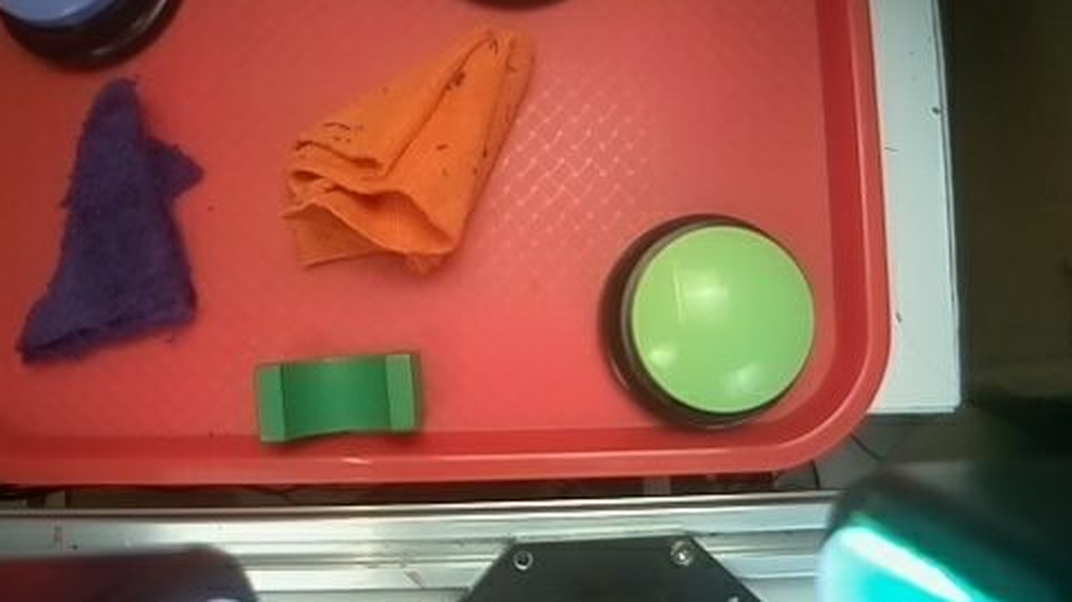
Would it be wrong to deny that the green button at <714, 319> is to the right of the orange rag at <404, 157>, from the camera's perspective?
[a] yes [b] no
[a]
If we want the orange rag at <404, 157> and the green button at <714, 319> less likely to touch, which way should the orange rag at <404, 157> be nudged sideways in the picture, right or left?
[a] right [b] left
[b]
